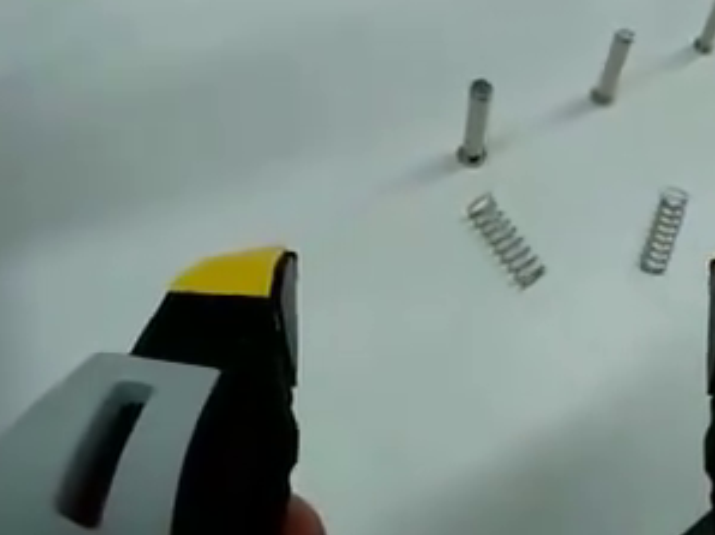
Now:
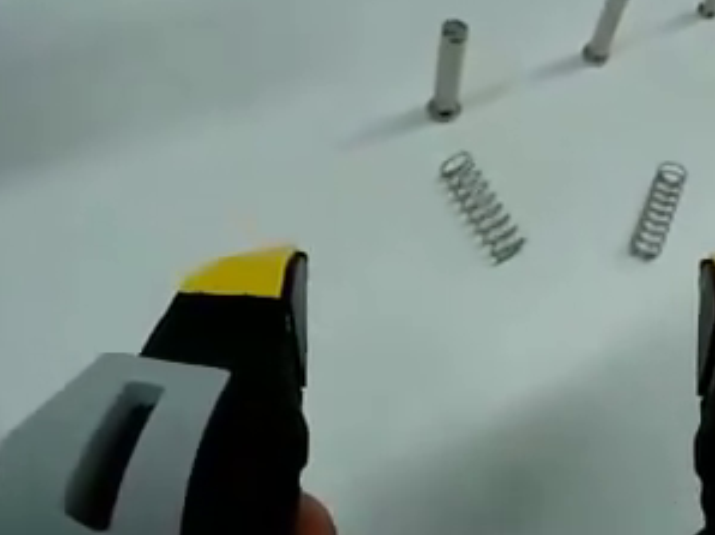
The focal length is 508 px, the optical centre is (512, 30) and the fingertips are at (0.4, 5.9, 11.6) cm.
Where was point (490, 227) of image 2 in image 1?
[513, 257]
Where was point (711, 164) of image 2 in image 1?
[709, 187]
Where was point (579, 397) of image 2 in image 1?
[596, 419]
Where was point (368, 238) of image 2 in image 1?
[401, 279]
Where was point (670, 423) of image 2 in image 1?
[679, 436]
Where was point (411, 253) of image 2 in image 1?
[446, 285]
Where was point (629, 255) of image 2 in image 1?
[640, 271]
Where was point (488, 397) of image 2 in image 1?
[514, 425]
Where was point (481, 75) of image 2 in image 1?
[501, 123]
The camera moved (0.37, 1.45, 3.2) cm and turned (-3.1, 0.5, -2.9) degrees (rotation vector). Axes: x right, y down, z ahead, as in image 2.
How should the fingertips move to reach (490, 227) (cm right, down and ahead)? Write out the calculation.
In image 1: (513, 257)
Lens distortion: too large to triangulate
Estimated depth ≈ 21.1 cm
Right of the camera ≈ -1.0 cm
Down from the camera ≈ 8.7 cm
From the fingertips = (right, down, depth) − fingertips = (-1.0, 8.7, 21.1) − (0.4, 5.9, 11.6) = (-1.4, 2.8, 9.5) cm
Between the fingers? no
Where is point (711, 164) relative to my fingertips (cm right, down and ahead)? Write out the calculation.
In image 1: (709, 187)
Lens distortion: too large to triangulate
Estimated depth ≈ 25.6 cm
Right of the camera ≈ 10.9 cm
Down from the camera ≈ 7.3 cm
From the fingertips = (right, down, depth) − fingertips = (10.9, 7.3, 25.6) − (0.4, 5.9, 11.6) = (10.5, 1.4, 14.0) cm
Between the fingers? no
